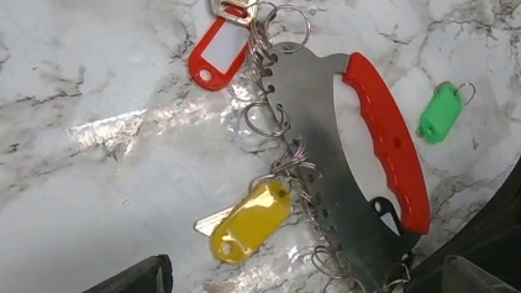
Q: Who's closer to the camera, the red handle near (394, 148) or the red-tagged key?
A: The red-tagged key.
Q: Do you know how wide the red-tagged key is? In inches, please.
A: 0.9 in.
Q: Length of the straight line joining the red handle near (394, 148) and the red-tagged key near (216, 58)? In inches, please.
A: 4.7 in.
